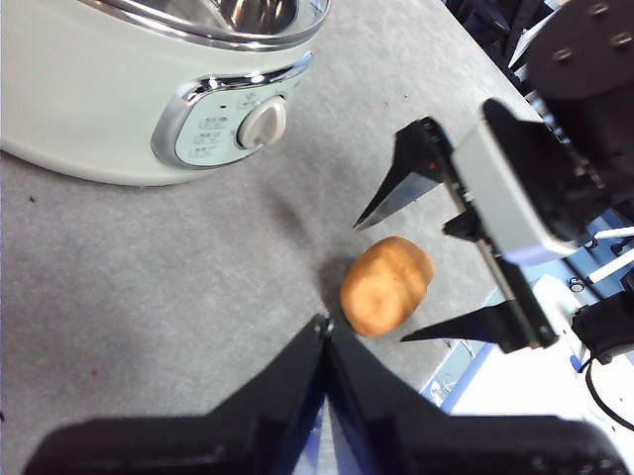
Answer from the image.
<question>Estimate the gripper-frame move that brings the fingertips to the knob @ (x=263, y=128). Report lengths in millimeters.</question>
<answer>Move the gripper 40 mm left, 37 mm up and 182 mm forward.</answer>
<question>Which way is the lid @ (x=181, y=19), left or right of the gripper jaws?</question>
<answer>Left for the lid @ (x=181, y=19).</answer>
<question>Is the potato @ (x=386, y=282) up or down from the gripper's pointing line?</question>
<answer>The gripper should go down.</answer>
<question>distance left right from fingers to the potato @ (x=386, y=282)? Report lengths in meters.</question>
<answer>Around 0.046 m right.</answer>
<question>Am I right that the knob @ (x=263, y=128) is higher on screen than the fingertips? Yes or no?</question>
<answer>Yes.</answer>
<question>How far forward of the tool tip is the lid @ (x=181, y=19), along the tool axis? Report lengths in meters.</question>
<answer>0.115 m ahead.</answer>
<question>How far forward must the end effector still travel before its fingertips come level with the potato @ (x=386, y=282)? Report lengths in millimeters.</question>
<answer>About 185 mm, forward only.</answer>
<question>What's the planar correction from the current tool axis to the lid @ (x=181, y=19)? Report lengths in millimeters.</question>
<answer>To line the gripper up with the lid @ (x=181, y=19) in its own frame, it should move 66 mm left and 93 mm up.</answer>
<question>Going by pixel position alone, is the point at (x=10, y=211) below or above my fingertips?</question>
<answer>In the 2D image, the point at (x=10, y=211) is above the fingertips.</answer>
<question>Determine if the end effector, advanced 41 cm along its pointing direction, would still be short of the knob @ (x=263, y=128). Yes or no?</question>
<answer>No.</answer>
